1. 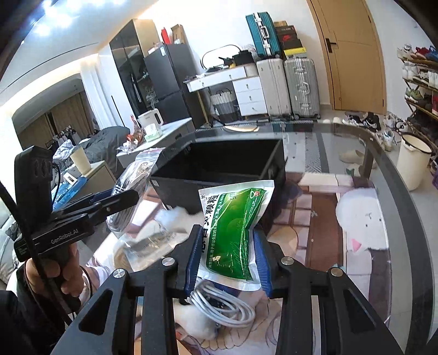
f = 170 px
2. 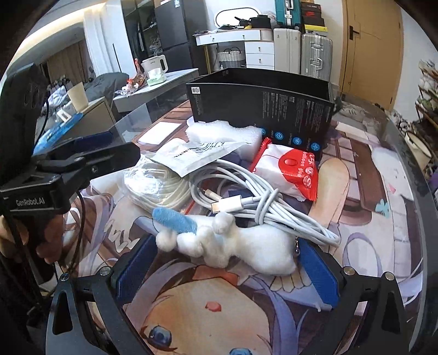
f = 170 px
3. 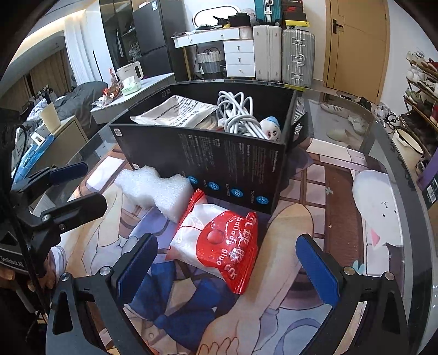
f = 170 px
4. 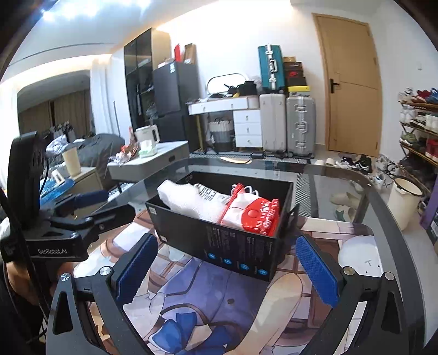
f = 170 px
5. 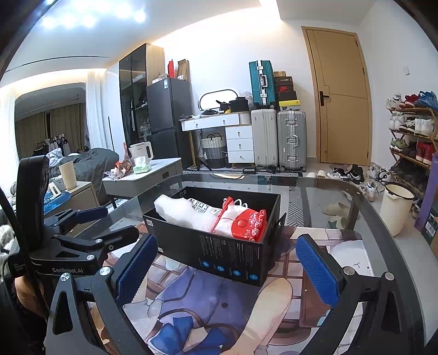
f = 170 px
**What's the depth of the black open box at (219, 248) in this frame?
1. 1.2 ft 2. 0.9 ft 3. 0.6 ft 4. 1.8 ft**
3

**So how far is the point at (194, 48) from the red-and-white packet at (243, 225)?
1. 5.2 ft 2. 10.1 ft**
2

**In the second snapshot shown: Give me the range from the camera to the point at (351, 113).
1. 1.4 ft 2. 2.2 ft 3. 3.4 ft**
3

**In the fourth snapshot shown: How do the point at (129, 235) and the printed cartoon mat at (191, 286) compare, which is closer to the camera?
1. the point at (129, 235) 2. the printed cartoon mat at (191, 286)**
2

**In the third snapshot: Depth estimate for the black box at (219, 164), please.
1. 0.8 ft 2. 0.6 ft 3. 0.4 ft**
3

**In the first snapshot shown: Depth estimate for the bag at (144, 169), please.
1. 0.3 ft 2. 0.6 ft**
2

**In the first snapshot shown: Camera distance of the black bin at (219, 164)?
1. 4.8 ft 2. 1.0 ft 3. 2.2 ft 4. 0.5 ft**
2

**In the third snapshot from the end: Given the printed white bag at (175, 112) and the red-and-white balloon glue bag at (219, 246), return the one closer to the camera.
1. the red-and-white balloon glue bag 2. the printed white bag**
1

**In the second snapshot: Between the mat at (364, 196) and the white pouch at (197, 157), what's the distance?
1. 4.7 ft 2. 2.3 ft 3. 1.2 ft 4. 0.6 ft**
4

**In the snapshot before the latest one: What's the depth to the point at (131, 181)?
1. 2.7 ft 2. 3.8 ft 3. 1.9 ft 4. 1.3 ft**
2

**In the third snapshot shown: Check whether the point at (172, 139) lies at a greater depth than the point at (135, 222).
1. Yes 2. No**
2

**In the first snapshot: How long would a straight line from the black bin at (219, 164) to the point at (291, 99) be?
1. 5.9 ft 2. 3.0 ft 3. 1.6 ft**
1

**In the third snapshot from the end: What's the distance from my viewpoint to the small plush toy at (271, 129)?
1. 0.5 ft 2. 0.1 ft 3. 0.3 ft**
1

